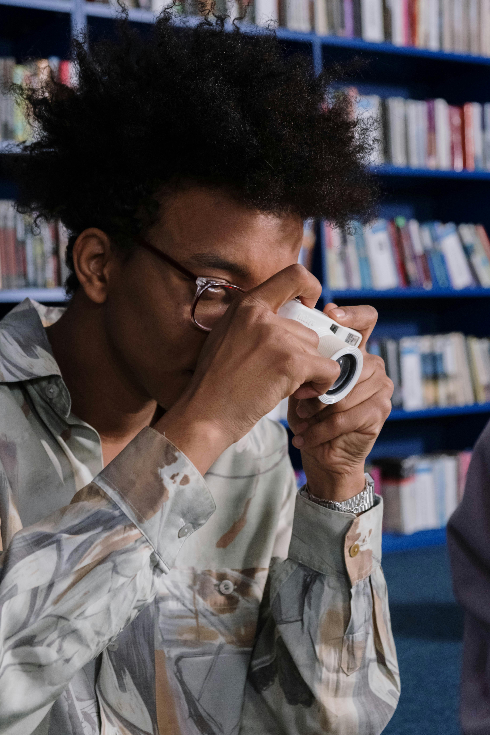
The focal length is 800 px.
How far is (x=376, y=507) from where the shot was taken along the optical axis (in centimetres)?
102

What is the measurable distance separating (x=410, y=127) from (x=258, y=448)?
8.50 ft

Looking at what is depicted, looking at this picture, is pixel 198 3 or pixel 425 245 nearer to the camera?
pixel 198 3

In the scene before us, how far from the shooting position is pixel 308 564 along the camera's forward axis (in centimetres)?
101

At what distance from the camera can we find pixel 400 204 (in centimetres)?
376

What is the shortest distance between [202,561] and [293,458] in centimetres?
209

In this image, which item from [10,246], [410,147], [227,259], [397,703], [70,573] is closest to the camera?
[70,573]

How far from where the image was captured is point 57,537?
2.30 feet

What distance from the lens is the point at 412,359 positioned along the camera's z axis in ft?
11.2

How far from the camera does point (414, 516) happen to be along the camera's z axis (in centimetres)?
337

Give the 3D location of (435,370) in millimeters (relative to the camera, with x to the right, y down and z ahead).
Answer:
(824, 14, 3464)

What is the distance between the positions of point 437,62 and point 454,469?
181 cm

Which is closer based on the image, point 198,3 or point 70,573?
point 70,573

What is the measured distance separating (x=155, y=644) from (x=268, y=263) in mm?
496

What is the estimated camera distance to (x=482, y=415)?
3.74 m

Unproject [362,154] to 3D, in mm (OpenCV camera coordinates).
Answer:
(170, -307, 1150)

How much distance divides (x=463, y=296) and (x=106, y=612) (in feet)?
10.5

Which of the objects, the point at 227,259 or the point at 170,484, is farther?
the point at 227,259

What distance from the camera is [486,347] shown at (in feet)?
11.7

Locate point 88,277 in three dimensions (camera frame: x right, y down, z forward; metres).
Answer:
(-0.21, -0.12, 1.09)

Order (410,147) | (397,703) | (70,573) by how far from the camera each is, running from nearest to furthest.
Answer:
(70,573)
(397,703)
(410,147)

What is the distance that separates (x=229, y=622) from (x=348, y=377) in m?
0.37

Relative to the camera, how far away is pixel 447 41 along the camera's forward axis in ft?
11.4
